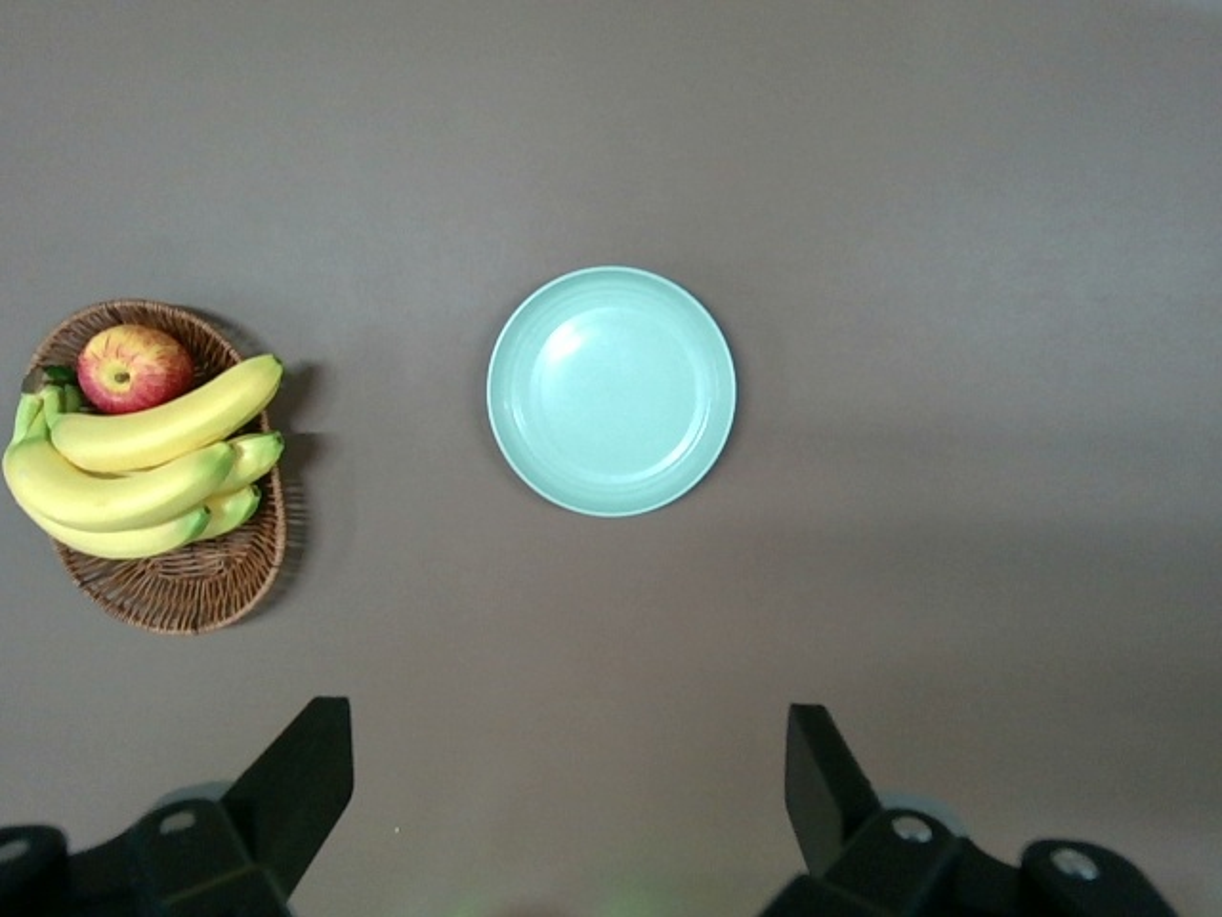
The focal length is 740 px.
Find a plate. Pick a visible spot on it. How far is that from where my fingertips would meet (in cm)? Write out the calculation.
Where the fingertips would meet: at (570, 746), depth ≈ 16.4 cm
Plate: at (613, 367), depth ≈ 60.7 cm
Ahead = object depth - fingertip depth = 60.7 - 16.4 = 44.3 cm
Right of the fingertips ≈ 0.8 cm
Down from the fingertips ≈ -14.3 cm
Straight-line distance = sqrt(ahead^2 + right^2 + down^2) = sqrt(44.3^2 + 0.8^2 + (-14.3)^2) = 46.6 cm
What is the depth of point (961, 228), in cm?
58.6
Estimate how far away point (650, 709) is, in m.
0.66
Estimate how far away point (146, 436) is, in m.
0.54
